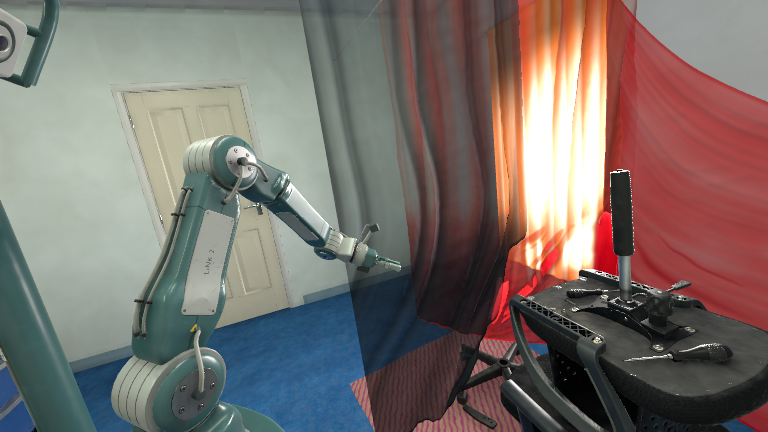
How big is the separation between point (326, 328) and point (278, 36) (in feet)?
7.954

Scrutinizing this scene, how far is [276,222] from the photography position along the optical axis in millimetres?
2629

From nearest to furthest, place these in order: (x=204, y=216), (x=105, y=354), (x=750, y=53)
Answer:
(x=204, y=216) → (x=750, y=53) → (x=105, y=354)

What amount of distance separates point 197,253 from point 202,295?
0.066 meters

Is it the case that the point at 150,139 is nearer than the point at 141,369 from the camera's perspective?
No

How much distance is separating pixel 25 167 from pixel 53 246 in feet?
1.851

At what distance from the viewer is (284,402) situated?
1.684 meters

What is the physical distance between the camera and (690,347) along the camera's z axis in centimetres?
67.3

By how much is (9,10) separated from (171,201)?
1453 millimetres

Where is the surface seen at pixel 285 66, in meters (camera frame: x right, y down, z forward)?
(-0.830, -1.260, 2.471)

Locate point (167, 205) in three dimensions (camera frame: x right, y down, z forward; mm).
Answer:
(-1721, -83, 2331)

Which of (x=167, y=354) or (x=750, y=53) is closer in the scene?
(x=167, y=354)

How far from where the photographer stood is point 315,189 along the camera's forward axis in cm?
270.9

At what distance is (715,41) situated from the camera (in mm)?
1163

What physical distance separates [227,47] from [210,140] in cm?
236.3

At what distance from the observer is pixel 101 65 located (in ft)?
6.749

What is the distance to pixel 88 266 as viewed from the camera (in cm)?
219.6

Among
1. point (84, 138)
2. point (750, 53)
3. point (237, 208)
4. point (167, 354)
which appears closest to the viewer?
point (167, 354)

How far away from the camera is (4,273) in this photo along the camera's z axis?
0.388 metres

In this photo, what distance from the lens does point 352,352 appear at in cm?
203.2

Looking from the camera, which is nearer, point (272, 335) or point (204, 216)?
point (204, 216)

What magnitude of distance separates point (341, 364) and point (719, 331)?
1.779 meters

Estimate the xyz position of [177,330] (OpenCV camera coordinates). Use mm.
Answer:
(-297, 165, 422)
